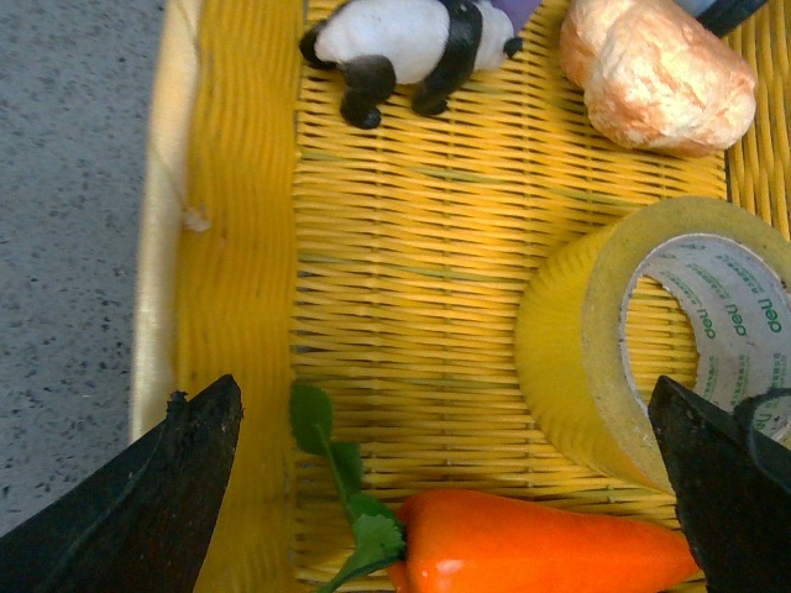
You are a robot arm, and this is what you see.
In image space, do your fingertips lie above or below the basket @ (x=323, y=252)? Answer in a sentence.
The fingertips appear below the basket @ (x=323, y=252) in the picture.
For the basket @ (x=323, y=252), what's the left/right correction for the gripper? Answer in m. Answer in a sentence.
It's 0.039 metres to the left.
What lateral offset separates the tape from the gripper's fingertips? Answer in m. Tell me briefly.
0.119 metres to the right, approximately.
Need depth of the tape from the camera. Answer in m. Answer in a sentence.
The depth is 0.194 metres.
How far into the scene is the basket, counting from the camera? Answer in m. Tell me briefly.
Close to 0.196 metres.
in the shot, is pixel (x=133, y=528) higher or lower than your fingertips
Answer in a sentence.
Pixel (x=133, y=528) is lower in the shot.
